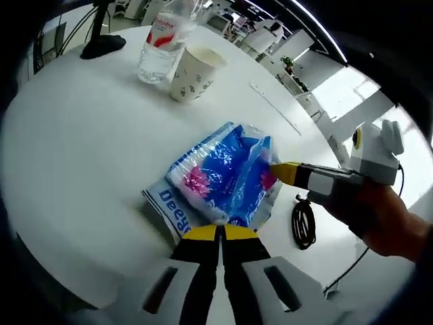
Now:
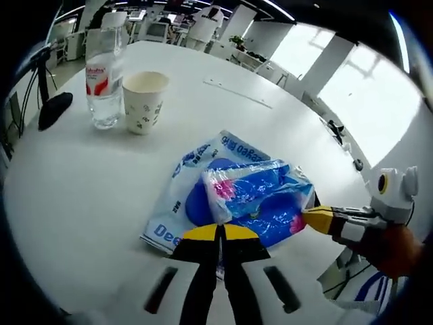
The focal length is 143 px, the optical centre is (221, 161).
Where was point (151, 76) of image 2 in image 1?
[212, 54]
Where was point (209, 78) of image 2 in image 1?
[254, 84]
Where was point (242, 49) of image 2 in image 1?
[289, 72]
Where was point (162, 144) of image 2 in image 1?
[196, 119]
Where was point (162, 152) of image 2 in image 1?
[193, 125]
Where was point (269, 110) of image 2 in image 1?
[298, 135]
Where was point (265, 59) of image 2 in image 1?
[307, 90]
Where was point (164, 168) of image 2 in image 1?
[190, 141]
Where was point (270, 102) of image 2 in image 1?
[301, 129]
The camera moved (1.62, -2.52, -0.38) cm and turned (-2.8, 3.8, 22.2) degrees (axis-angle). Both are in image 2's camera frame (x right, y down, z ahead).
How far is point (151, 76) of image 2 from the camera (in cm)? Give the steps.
Match in image 1: (212, 54)
Lens distortion: too large to triangulate
Depth by eye: about 16.9 cm
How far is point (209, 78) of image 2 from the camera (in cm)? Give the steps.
Match in image 1: (254, 84)
Lens distortion: too large to triangulate
Depth by eye: about 44.8 cm
